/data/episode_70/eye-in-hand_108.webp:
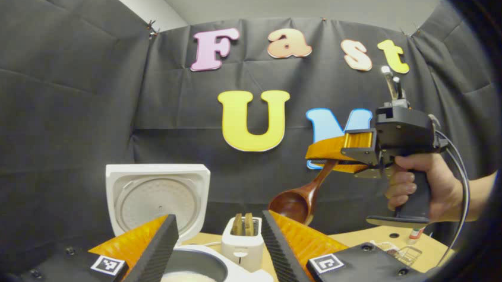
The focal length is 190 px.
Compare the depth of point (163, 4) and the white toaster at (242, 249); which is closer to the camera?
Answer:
The white toaster at (242, 249).
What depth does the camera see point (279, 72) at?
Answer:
Around 96.2 cm.
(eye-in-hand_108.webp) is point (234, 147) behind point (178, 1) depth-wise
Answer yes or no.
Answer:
No.
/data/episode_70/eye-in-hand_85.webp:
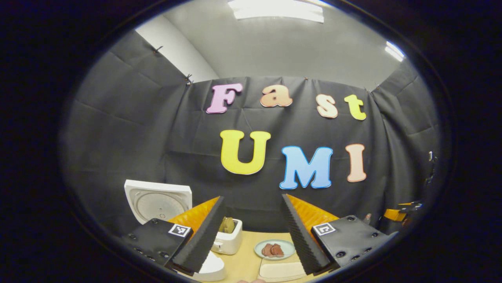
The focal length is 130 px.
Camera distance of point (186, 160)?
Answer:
Around 89.2 cm.
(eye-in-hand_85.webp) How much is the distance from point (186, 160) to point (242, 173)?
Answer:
Around 46.0 cm.
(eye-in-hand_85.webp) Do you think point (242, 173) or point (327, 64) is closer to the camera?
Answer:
Point (242, 173).
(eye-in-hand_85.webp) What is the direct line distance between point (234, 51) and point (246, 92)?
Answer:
Around 174.3 cm.
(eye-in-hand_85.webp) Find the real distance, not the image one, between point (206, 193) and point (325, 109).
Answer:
Around 115.9 cm.
